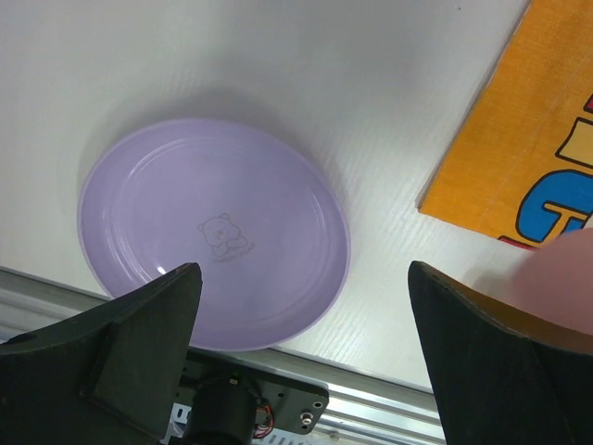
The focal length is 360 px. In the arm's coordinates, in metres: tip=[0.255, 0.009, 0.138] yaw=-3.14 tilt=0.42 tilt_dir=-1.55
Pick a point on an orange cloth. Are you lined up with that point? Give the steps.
Orange cloth: at (513, 181)
Spot straight below the gripper: (306, 175)
Offset right in the picture ≈ 0.148 m
Offset up in the picture ≈ -0.005 m
Picture right, in the arm's axes = (cos(yaw), sin(yaw)) = (cos(-3.14), sin(-3.14)) = (-1.000, -0.002)
Picture up, in the arm's axes = (-sin(yaw), cos(yaw)) = (0.002, -1.000)
Move = offset right × picture right + offset up × picture up = 0.148 × (-1.000, -0.002) + (-0.005) × (0.002, -1.000) = (-0.148, 0.005) m
Target = tip + move = (0.255, 0.009) + (-0.148, 0.005) = (0.107, 0.014) m
Length of the move = √((-0.148)² + 0.005²) = 0.148 m
Lined up (within 0.02 m)? 0.148 ≥ 0.02, so no
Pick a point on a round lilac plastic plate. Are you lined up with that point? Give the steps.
Round lilac plastic plate: at (213, 194)
Spot straight below the gripper: (306, 175)
Offset right in the picture ≈ -0.070 m
Offset up in the picture ≈ -0.017 m
Picture right, in the arm's axes = (cos(yaw), sin(yaw)) = (cos(-3.14), sin(-3.14)) = (-1.000, -0.002)
Picture up, in the arm's axes = (-sin(yaw), cos(yaw)) = (0.002, -1.000)
Move = offset right × picture right + offset up × picture up = -0.070 × (-1.000, -0.002) + (-0.017) × (0.002, -1.000) = (0.070, 0.017) m
Target = tip + move = (0.255, 0.009) + (0.070, 0.017) = (0.325, 0.026) m
Length of the move = √(0.070² + 0.017²) = 0.072 m
Lined up (within 0.02 m)? 0.072 ≥ 0.02, so no
